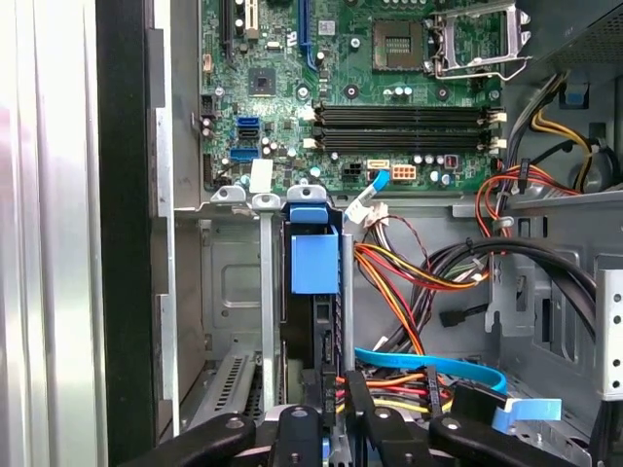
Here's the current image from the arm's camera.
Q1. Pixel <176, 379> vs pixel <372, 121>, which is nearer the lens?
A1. pixel <176, 379>

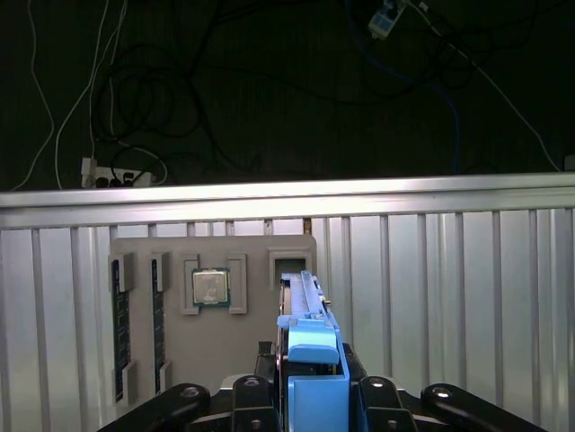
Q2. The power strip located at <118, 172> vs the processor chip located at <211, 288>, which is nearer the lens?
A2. the processor chip

